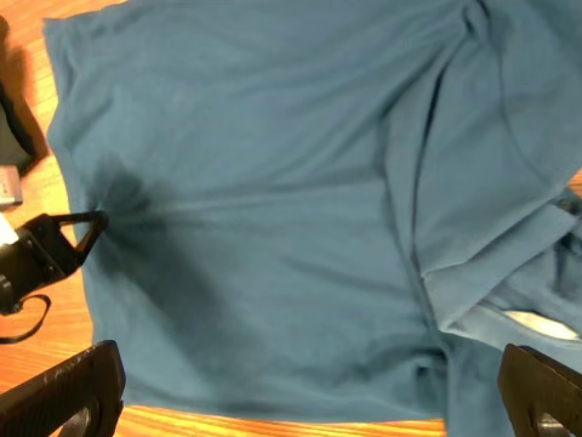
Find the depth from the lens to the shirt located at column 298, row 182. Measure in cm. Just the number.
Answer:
38.7
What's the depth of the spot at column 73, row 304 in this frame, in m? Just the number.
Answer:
0.552
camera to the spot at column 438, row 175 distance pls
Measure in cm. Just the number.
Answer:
33.1
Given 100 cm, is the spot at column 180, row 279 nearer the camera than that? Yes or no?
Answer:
Yes
